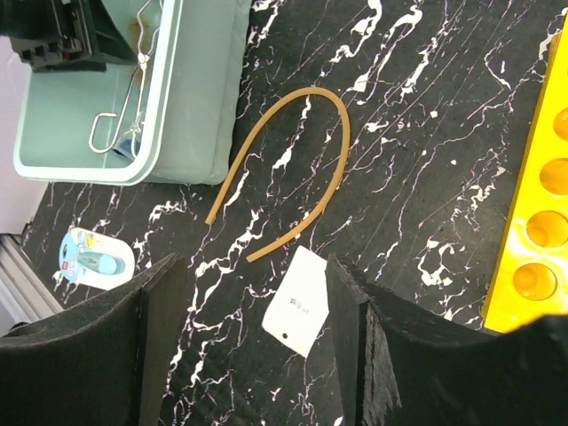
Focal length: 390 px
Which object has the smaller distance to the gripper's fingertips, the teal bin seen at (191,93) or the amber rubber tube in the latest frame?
the teal bin
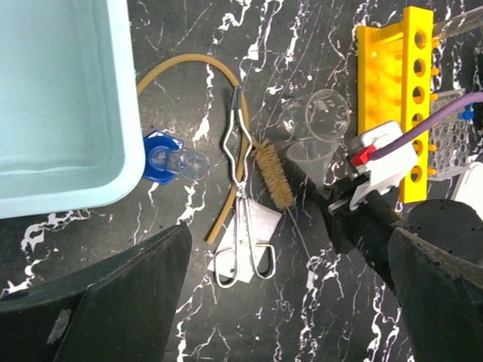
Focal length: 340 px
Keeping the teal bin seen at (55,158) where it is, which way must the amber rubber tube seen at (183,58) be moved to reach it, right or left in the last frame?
left
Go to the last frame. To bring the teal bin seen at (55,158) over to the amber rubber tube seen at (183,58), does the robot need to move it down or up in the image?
up
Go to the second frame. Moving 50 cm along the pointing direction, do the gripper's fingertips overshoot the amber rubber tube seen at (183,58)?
yes
